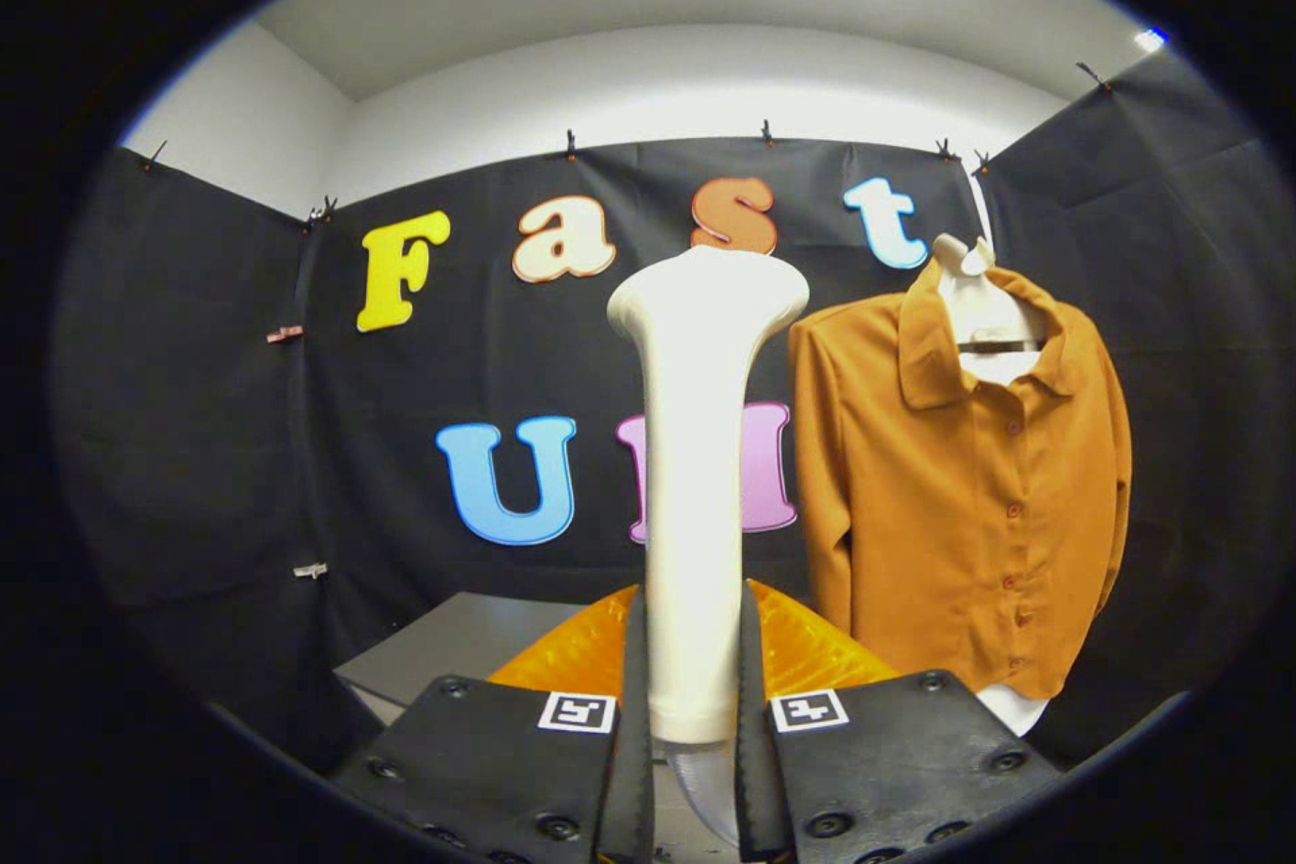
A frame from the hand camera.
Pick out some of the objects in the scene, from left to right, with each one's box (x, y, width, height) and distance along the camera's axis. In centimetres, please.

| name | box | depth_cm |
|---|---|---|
| yellow letter F | [357, 211, 93, 122] | 82.9 |
| blue letter U | [435, 416, 141, 130] | 83.9 |
| beige letter A | [512, 196, 104, 87] | 89.6 |
| orange letter S | [691, 177, 87, 77] | 93.6 |
| brown button-up shirt | [788, 261, 343, 438] | 34.4 |
| white clothes hanger | [931, 234, 116, 119] | 38.1 |

